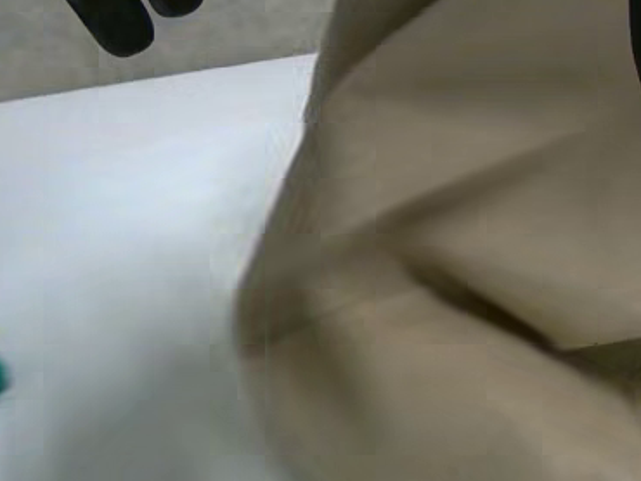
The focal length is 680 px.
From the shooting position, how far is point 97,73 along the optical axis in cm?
60.3

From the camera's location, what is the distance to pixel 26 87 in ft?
1.916

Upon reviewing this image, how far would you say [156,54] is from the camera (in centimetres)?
61.6

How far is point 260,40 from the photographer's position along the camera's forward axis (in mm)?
649

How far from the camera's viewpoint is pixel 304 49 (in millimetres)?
671

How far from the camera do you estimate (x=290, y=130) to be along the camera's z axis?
470 millimetres
